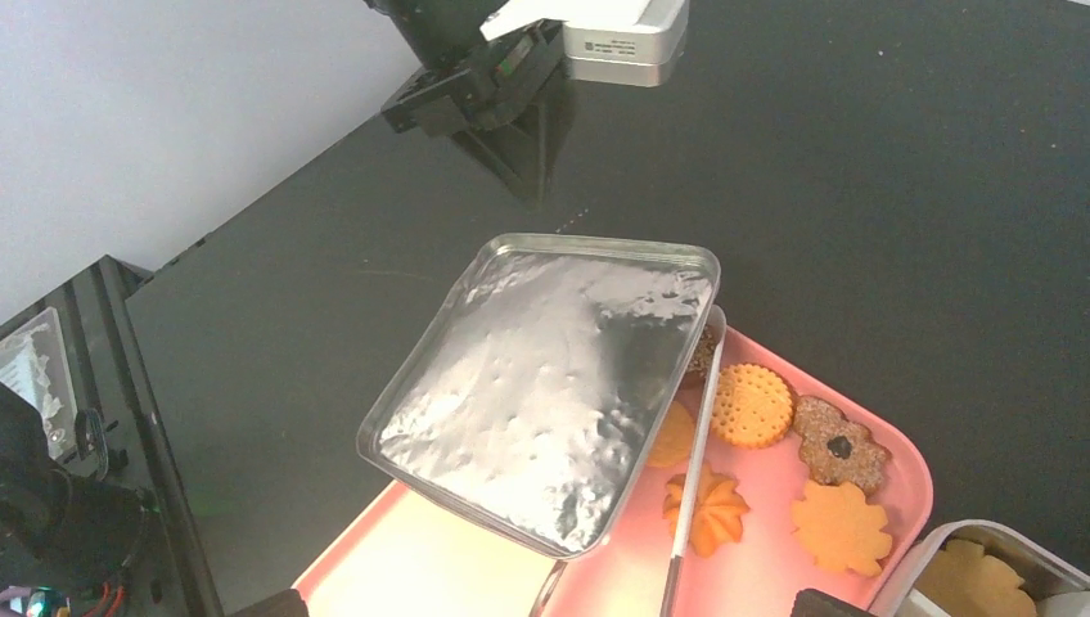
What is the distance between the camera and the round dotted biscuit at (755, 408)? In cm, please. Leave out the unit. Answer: 30.0
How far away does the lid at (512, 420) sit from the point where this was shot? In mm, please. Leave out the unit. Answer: 309
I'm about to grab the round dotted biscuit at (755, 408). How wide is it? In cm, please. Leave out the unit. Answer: 4.0
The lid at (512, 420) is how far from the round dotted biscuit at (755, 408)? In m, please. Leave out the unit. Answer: 0.132
